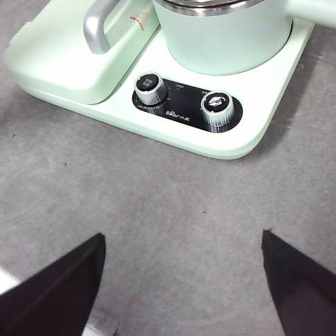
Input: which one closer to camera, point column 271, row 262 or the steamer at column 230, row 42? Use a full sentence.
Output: Between point column 271, row 262 and the steamer at column 230, row 42, the one that comes first in depth is point column 271, row 262.
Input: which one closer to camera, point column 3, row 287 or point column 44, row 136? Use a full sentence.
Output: Between point column 3, row 287 and point column 44, row 136, the one that comes first in depth is point column 3, row 287.
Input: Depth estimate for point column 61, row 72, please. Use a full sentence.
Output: Point column 61, row 72 has a depth from the camera of 38.0 cm.
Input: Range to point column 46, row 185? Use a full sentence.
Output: The range from the camera to point column 46, row 185 is 41.8 cm.
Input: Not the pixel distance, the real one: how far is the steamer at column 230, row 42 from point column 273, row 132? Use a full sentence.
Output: The direct distance between the steamer at column 230, row 42 and point column 273, row 132 works out to 11.9 cm.
